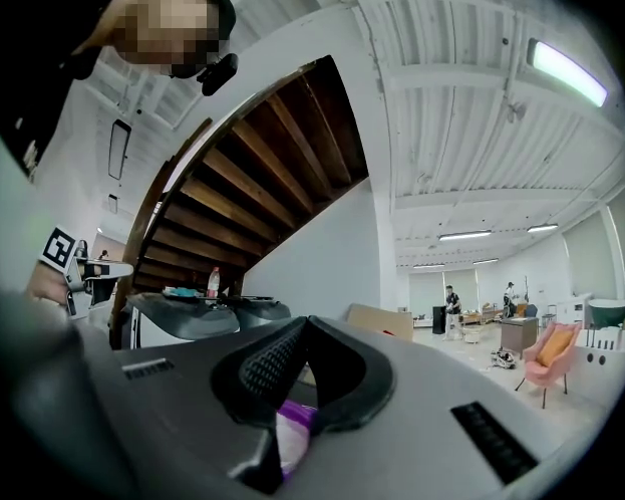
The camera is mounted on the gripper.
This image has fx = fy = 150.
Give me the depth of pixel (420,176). 154.6 centimetres or so.
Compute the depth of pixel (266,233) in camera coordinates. Its depth is about 160.6 centimetres.
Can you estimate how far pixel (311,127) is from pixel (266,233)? Estimated: 111.3 centimetres.
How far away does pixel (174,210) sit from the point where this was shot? Estimated at 91.5 centimetres.
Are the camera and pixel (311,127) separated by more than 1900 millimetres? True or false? false
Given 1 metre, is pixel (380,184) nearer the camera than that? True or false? false
